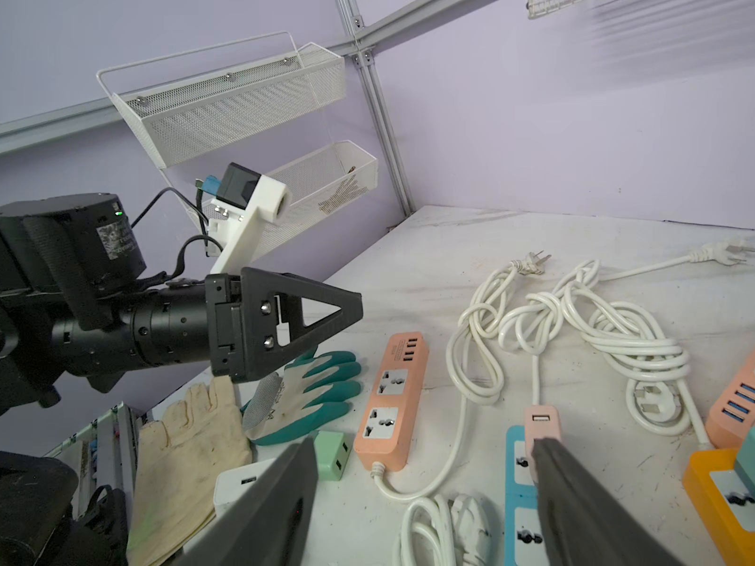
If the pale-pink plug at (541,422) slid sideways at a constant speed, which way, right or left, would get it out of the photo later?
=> Left.
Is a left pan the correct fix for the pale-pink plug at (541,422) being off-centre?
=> No.
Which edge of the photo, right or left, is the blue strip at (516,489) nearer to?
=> Right.
